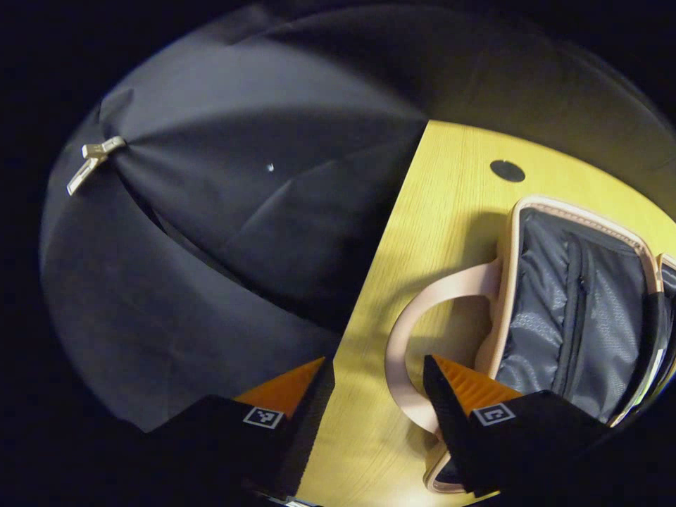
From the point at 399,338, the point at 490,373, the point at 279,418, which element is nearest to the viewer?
the point at 279,418

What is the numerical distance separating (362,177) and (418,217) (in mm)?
158

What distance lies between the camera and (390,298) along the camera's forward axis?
219mm

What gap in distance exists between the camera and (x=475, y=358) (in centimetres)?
15.3

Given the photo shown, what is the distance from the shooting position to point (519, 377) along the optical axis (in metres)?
0.10

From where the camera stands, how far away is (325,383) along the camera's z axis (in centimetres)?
11.6

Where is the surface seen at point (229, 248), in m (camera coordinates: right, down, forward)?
(-0.179, -0.010, 0.341)

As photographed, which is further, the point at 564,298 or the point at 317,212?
the point at 317,212

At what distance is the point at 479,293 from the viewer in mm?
153

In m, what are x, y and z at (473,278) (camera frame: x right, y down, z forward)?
(0.109, 0.023, 0.158)

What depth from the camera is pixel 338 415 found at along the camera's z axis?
16.5cm

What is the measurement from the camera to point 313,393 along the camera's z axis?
0.09 m

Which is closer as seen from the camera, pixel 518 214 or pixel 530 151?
pixel 518 214

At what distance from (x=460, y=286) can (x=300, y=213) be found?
0.28m

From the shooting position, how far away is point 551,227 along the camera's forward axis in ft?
0.43

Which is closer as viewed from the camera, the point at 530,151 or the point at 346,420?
the point at 346,420

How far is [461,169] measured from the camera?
0.873 ft

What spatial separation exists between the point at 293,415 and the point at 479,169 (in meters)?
0.36

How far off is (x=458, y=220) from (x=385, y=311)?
148 millimetres

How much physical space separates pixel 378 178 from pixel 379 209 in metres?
0.06

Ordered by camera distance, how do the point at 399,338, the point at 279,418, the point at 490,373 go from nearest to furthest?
the point at 279,418
the point at 490,373
the point at 399,338

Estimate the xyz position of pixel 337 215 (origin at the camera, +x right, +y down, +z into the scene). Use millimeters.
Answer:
(-2, -72, 369)

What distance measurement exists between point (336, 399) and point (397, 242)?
0.20m
